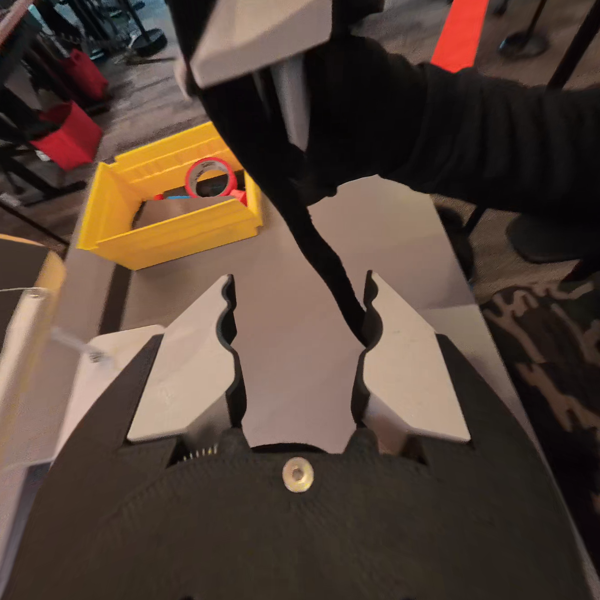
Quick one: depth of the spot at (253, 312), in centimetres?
40.7
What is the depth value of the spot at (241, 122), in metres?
0.086
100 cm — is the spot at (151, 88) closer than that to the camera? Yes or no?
No.
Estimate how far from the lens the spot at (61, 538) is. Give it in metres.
0.045
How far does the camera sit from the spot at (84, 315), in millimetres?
486
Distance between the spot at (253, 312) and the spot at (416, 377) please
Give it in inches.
13.8
